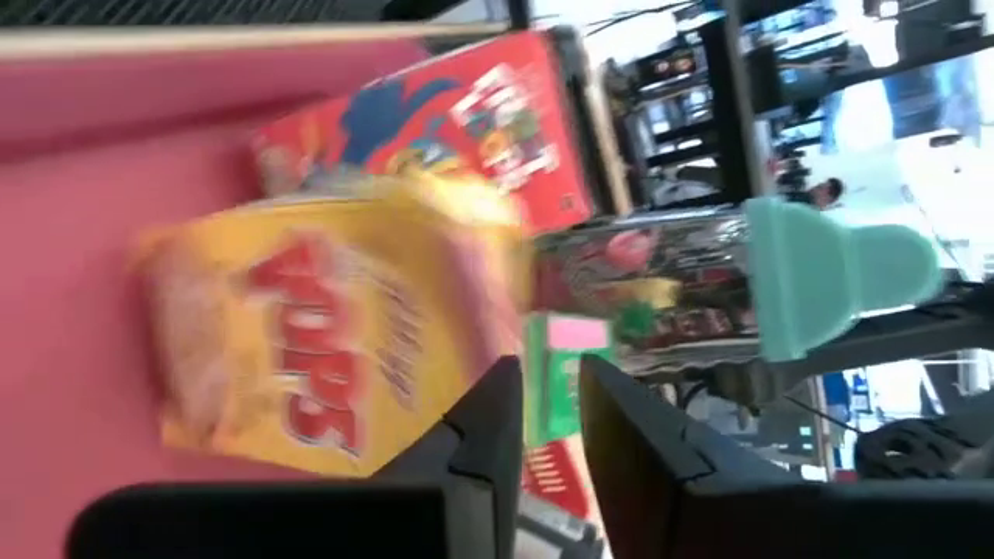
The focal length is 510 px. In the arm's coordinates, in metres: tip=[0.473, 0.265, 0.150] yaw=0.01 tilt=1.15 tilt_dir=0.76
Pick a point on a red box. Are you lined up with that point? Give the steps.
Red box: pixel (437, 131)
Going straight down, the gripper lands at: (395, 387)
Error right in the picture ≈ 0.028 m
Error up in the picture ≈ 0.101 m
Picture right, in the arm's axes = (cos(yaw), sin(yaw)) = (cos(0.01), sin(0.01)) = (1.000, 0.010)
Picture up, in the arm's axes = (-sin(yaw), cos(yaw)) = (-0.010, 1.000)
Move = error right × picture right + error up × picture up = 0.028 × (1.000, 0.010) + 0.101 × (-0.010, 1.000) = (0.027, 0.101) m
Goal = tip + move = (0.473, 0.265) + (0.027, 0.101) = (0.500, 0.366) m
Length of the move = √(0.027² + 0.101²) = 0.105 m
Lined up (within 0.02 m)? 0.105 ≥ 0.02, so no
